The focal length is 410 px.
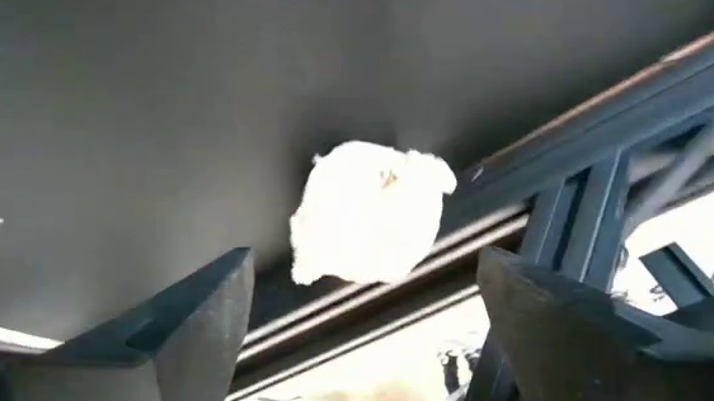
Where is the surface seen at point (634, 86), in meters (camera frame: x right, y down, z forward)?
(0.093, -0.038, 0.143)

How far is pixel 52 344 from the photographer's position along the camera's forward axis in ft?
0.62

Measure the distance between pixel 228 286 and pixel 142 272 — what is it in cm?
10.4

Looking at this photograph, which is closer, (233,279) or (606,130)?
(233,279)

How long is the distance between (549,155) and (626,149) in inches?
0.94

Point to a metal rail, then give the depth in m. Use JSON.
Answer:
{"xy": [593, 164], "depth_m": 0.146}

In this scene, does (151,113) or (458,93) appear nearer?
(151,113)

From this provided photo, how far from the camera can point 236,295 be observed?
0.09 m

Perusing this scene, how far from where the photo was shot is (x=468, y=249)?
0.559 ft

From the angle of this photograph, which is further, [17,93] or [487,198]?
[487,198]

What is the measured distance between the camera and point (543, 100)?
0.14 metres

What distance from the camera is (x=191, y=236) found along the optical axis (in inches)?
6.13

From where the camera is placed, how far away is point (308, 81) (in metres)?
0.12

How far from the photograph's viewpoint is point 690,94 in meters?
0.14

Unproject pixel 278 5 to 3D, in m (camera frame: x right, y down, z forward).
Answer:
(-0.018, -0.045, 0.096)

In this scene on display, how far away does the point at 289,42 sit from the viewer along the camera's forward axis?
10.4 cm

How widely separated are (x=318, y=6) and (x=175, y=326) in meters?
0.08
